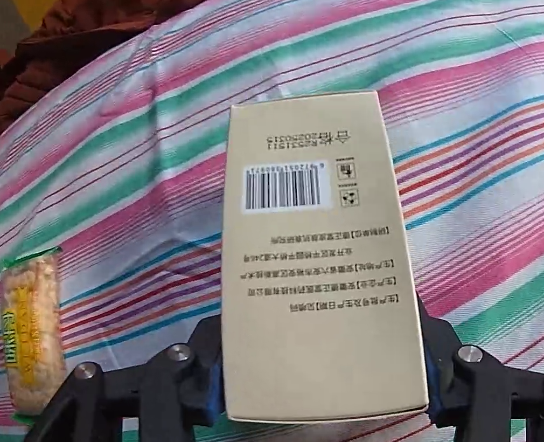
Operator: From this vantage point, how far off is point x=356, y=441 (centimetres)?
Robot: 10.8 cm.
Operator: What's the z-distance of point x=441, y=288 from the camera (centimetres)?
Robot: 11.9 cm.
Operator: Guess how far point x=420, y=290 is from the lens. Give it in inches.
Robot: 4.8 in.
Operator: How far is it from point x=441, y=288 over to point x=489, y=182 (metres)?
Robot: 0.055 m.
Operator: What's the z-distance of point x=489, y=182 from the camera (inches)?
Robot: 5.0 in.
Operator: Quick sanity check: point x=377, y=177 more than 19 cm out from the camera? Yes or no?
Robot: No.
